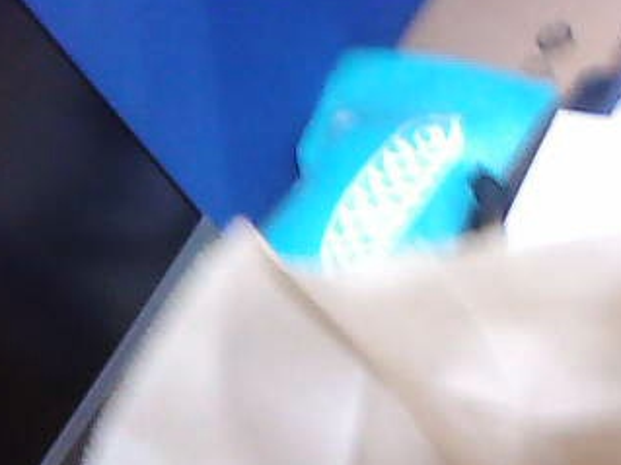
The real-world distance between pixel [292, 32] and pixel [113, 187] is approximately 27.0 cm.
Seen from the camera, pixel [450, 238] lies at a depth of 45.5 cm.
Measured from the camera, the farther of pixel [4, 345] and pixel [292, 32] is pixel [292, 32].
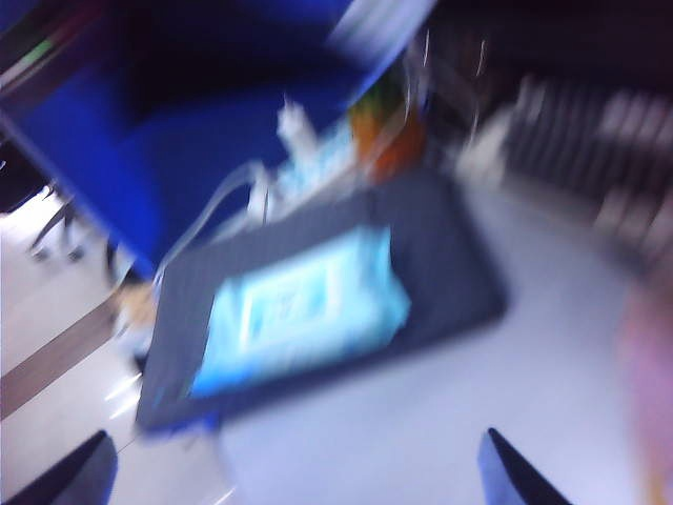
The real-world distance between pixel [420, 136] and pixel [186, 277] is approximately 37.0 cm.
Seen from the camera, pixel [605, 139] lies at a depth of 49.3 cm.
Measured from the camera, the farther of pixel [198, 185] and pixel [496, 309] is pixel [198, 185].
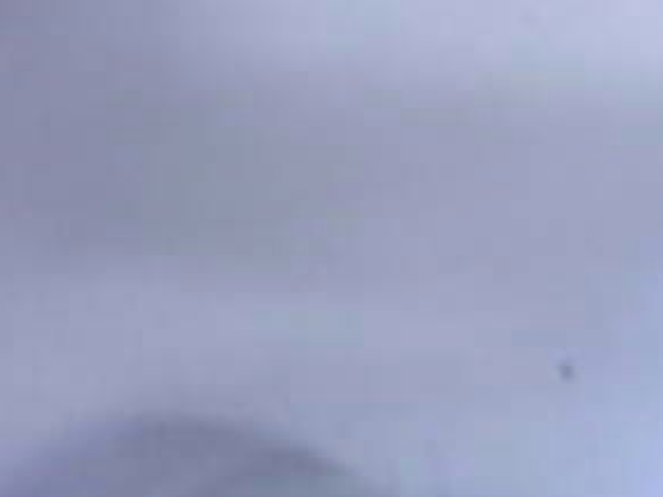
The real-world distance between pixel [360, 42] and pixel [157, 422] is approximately 4.8 cm.
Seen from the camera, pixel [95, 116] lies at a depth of 11.7 cm.
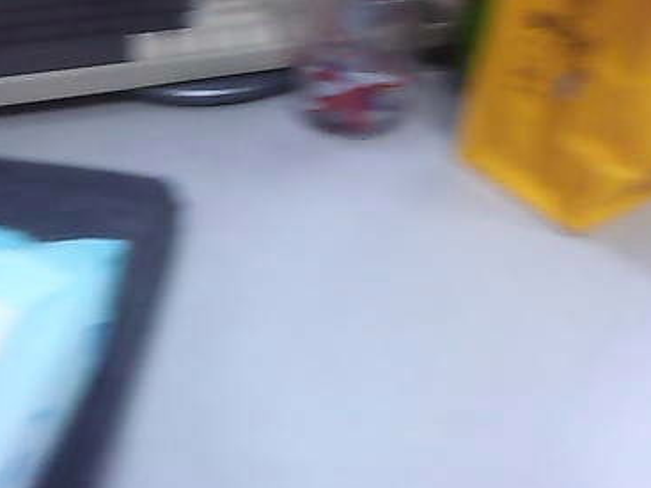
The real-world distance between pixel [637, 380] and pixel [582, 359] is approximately 2.4 cm.
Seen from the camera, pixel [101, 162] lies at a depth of 45.8 cm.
